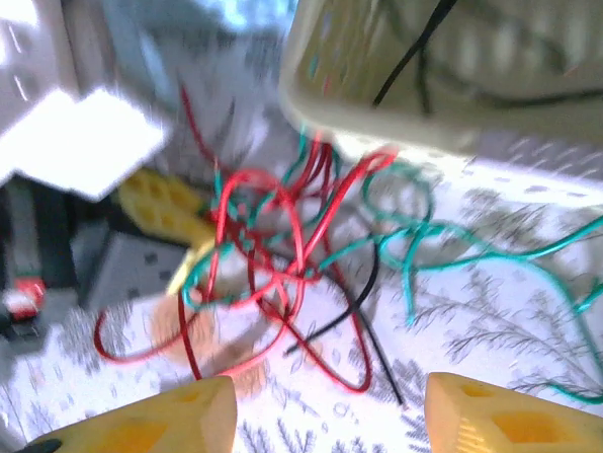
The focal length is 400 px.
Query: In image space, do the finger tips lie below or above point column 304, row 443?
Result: above
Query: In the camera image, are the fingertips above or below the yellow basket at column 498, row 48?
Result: below
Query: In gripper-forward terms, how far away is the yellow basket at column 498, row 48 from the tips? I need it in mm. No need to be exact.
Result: 145
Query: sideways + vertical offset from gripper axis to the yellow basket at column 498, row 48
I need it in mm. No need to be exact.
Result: 84 right, 77 up
